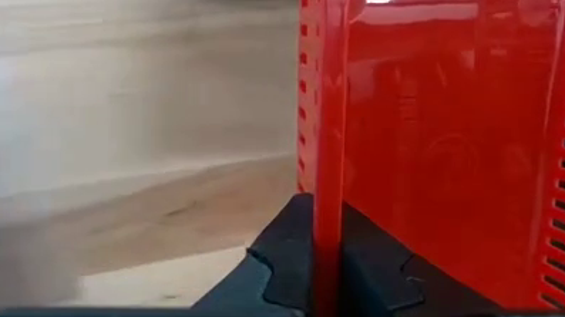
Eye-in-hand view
Input: what is the distance from camera to pixel (192, 290) minus the distance to the red basket at (466, 121)
Answer in mm. No need to be exact.
Output: 65mm.
Input: How far does pixel (342, 249) lie from the point of view of this shot? Answer in mm. No need to be exact.
Output: 79mm.
Input: How much distance separates the camera from pixel (86, 230)? Answer in mm. No need to be exact.
Output: 237mm.
Input: Let me know the depth of pixel (80, 27). Answer in mm. No need to be exact.
Output: 226mm.
Input: Depth of pixel (426, 61) from the viewer? Answer in mm. No need to be exact.
Output: 179mm.
